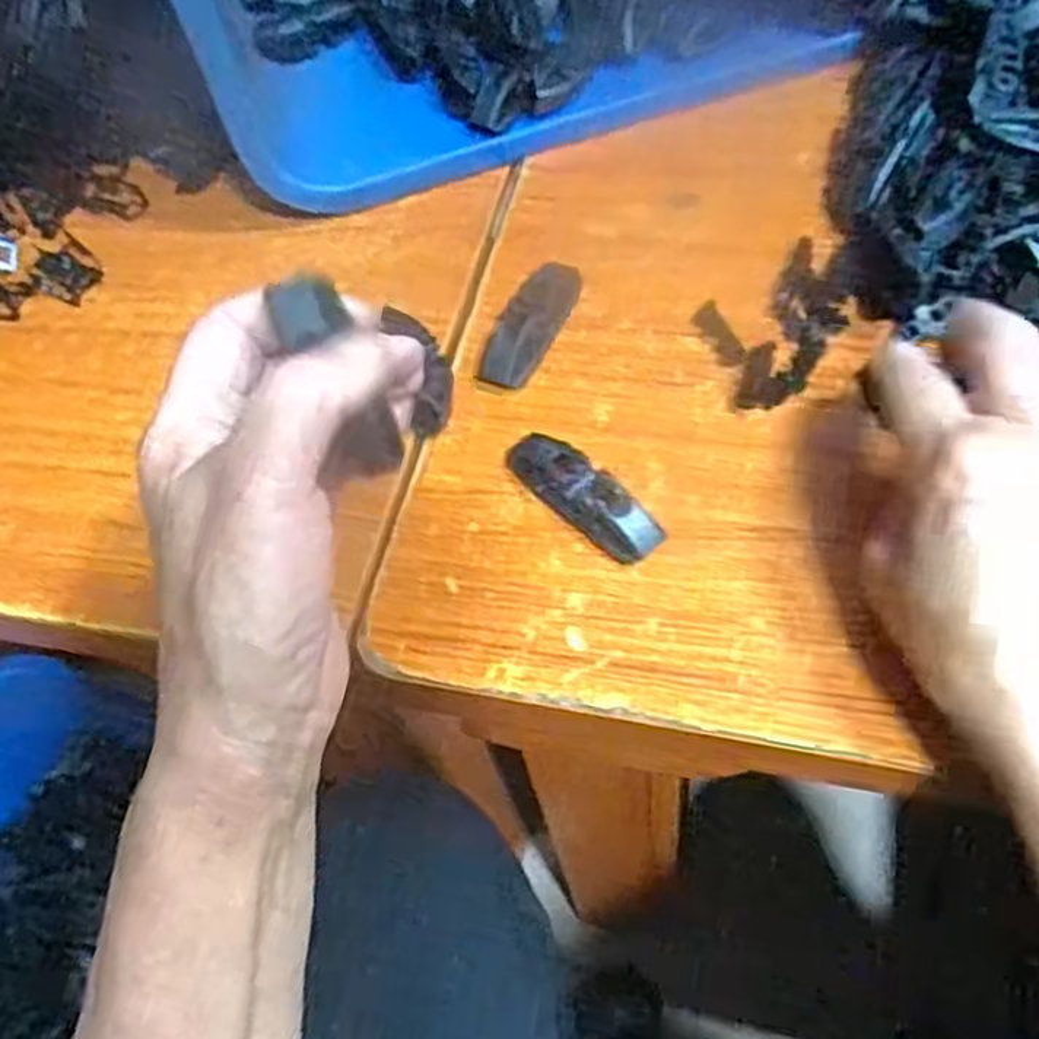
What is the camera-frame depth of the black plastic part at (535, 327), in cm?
44.4
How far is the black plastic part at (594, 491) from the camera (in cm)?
39.0
